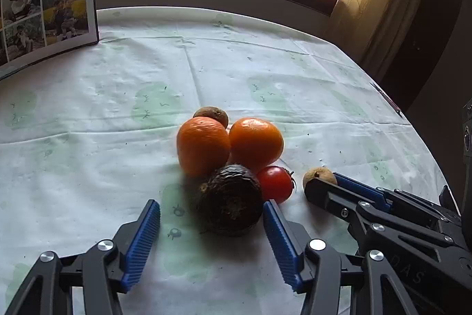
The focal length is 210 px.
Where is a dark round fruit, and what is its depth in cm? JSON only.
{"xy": [230, 201], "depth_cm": 11.2}
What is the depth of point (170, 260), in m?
0.109
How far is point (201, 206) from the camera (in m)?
0.115
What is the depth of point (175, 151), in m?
0.159
